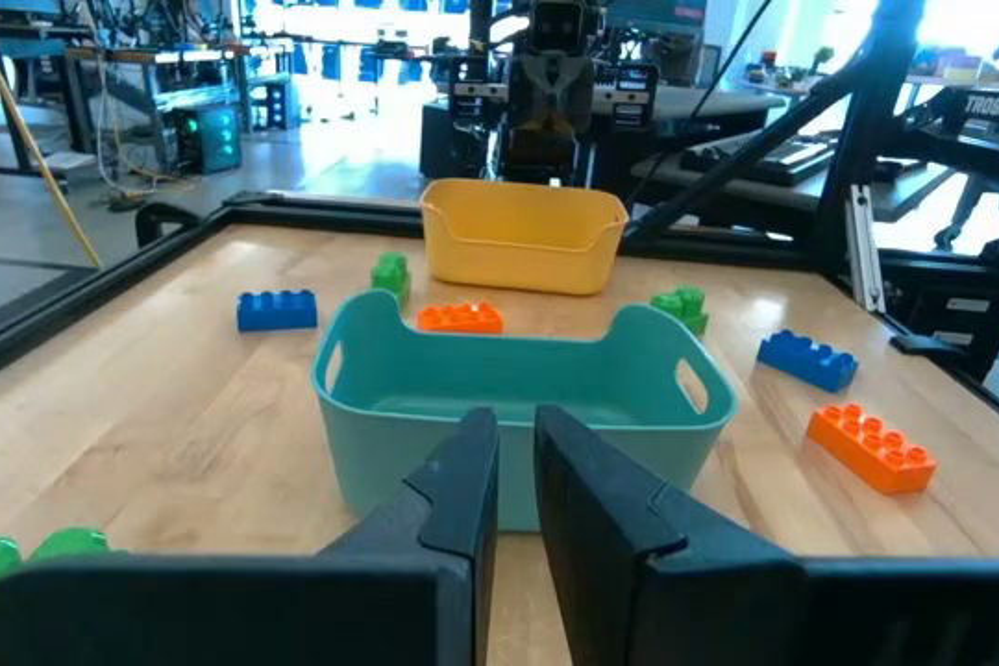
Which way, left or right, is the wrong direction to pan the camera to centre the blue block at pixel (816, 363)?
left
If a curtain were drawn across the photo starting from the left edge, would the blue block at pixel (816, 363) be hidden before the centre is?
no
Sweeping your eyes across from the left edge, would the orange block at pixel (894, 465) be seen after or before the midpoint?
after
